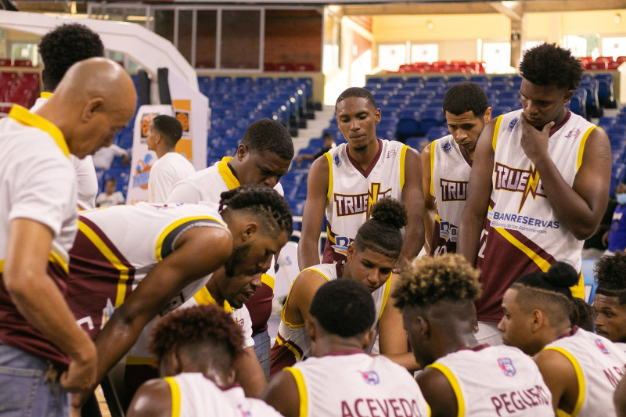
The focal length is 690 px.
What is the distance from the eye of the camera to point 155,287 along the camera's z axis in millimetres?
2092

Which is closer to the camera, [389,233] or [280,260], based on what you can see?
[389,233]

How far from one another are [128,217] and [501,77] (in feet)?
50.5

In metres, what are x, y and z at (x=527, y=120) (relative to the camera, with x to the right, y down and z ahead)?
(1.00, -0.41, 3.21)

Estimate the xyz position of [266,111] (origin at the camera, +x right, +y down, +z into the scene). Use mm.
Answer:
(-1081, -2252, 15945)

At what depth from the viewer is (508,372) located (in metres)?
2.38

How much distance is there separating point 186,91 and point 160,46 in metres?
0.68

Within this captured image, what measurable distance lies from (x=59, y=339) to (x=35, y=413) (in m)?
0.30

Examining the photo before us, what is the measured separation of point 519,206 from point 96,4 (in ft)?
62.1

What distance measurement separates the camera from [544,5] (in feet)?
66.8

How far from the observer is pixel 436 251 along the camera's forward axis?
4.10m

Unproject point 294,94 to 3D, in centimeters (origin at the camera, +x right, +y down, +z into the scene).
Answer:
(-47, -290, 1745)

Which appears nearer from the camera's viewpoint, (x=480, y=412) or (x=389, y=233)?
(x=480, y=412)

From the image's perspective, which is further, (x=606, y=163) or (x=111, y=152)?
(x=111, y=152)

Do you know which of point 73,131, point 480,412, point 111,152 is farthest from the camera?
point 111,152

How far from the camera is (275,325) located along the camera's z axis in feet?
24.6

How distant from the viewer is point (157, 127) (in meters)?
5.93

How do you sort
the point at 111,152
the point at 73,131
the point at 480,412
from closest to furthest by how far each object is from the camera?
the point at 73,131 → the point at 480,412 → the point at 111,152

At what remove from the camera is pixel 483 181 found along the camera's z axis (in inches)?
132

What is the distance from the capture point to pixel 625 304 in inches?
130

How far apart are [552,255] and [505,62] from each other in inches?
876

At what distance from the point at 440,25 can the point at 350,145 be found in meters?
21.6

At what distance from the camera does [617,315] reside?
3.31 meters
